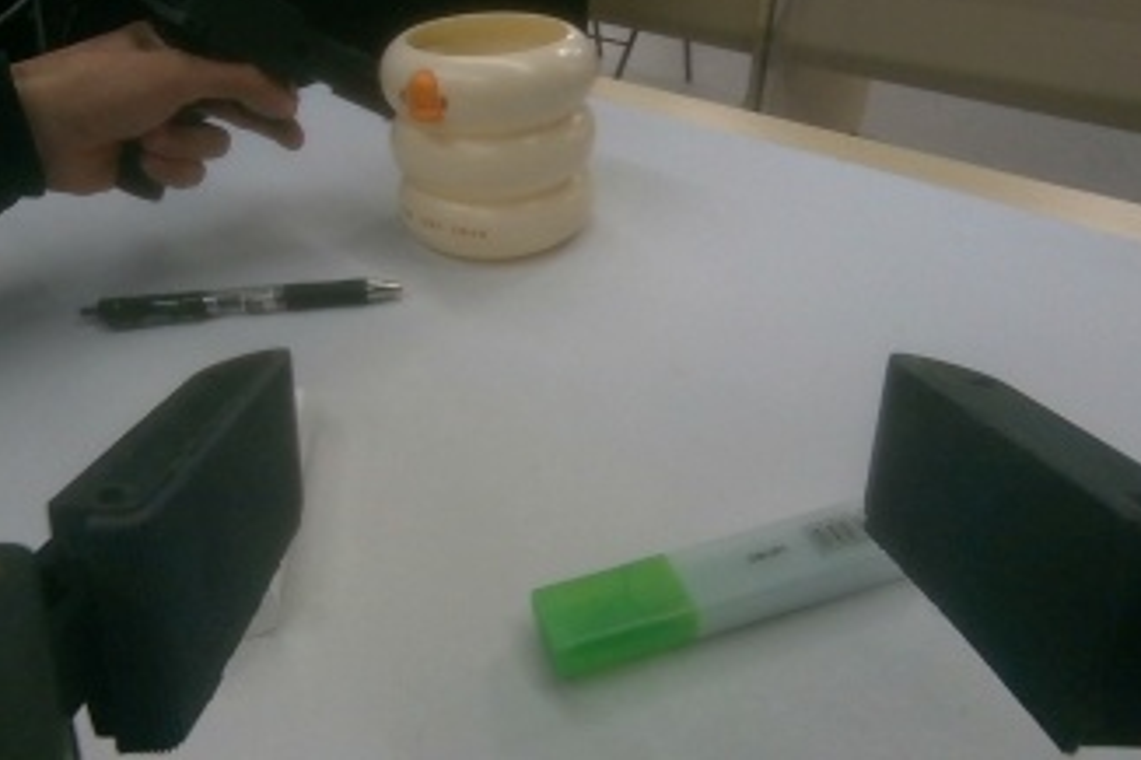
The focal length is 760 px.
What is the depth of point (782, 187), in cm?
43.6
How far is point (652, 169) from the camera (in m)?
0.46
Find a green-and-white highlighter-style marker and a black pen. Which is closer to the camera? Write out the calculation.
Green-and-white highlighter-style marker: pixel (631, 611), depth ≈ 20.2 cm
Black pen: pixel (155, 309), depth ≈ 34.3 cm
Depths: 20.2 < 34.3
Answer: green-and-white highlighter-style marker
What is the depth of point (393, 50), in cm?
34.5
